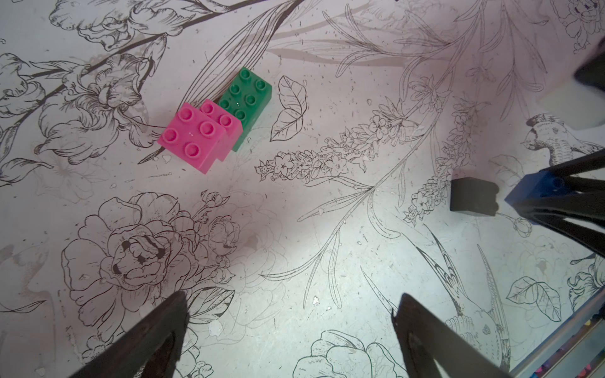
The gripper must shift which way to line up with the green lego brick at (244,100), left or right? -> left
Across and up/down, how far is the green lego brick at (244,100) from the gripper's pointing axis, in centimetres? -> left by 4.3; up by 6.6
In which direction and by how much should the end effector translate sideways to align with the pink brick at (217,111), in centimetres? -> left by 5.8
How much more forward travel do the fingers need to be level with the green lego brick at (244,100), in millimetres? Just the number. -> 137
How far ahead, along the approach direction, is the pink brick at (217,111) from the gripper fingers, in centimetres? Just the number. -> 10.8
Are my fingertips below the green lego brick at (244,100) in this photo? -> yes
